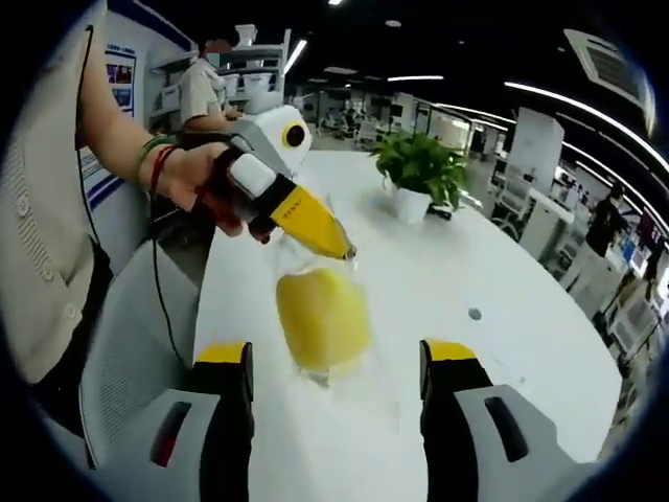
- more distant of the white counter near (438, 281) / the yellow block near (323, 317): the white counter
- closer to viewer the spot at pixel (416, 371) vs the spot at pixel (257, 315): the spot at pixel (416, 371)
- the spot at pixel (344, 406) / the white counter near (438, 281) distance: 394 mm
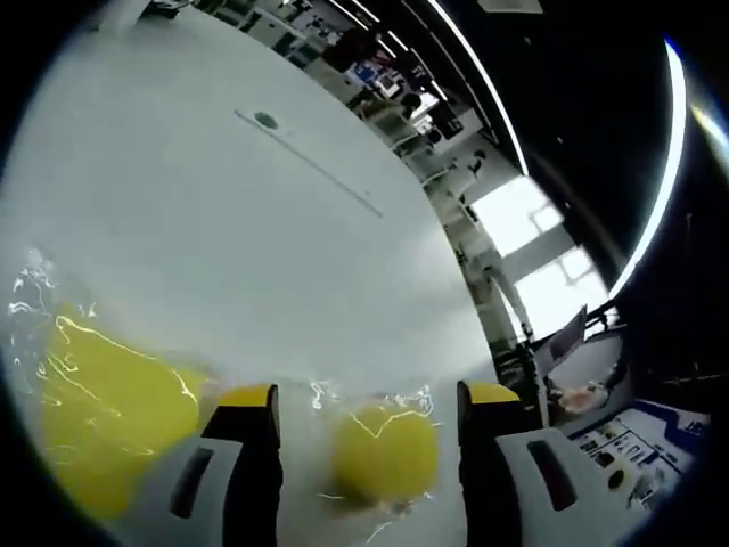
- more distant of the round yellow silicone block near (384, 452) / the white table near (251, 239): the white table
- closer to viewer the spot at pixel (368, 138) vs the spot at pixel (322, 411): the spot at pixel (322, 411)
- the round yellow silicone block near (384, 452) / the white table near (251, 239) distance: 178 mm
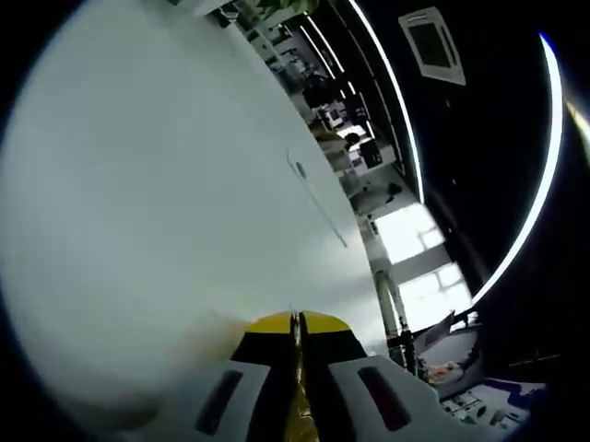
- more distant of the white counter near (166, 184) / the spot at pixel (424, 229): the spot at pixel (424, 229)
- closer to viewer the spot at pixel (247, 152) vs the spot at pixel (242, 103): the spot at pixel (247, 152)
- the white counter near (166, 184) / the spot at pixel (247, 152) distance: 127 mm
